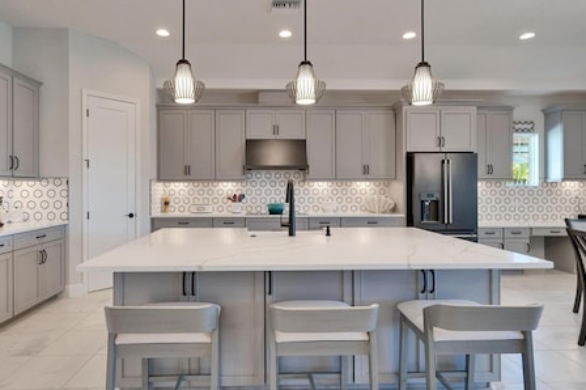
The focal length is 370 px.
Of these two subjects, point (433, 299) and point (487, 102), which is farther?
point (487, 102)

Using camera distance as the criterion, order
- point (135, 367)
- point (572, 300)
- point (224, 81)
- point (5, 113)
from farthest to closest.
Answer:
point (224, 81)
point (572, 300)
point (5, 113)
point (135, 367)

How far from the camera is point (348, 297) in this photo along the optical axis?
224 centimetres

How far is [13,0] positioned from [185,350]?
372cm

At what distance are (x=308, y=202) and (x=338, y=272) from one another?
133 inches

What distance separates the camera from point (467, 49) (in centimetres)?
483

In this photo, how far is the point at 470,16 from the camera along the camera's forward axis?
3835mm

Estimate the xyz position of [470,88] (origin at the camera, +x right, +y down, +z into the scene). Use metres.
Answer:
(2.54, -1.55, 5.35)

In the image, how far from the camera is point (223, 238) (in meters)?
2.65

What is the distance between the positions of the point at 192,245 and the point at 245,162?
2966 millimetres

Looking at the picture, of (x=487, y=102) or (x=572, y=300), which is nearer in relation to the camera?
(x=572, y=300)

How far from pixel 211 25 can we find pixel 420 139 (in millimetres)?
3099

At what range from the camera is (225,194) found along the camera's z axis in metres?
5.53

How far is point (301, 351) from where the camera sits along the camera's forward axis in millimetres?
1690

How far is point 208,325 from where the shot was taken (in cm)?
162

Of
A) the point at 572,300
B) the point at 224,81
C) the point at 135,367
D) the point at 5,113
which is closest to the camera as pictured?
the point at 135,367

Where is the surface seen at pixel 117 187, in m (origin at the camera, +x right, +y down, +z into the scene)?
(-2.17, -0.10, 4.43)

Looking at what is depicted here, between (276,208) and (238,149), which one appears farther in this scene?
(238,149)

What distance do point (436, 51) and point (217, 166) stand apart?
3.34 m

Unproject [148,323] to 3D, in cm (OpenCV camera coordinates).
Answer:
(-60, 53, 155)

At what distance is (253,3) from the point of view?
3426 mm

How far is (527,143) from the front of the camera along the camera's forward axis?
5797mm

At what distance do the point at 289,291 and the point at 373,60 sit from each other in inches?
149
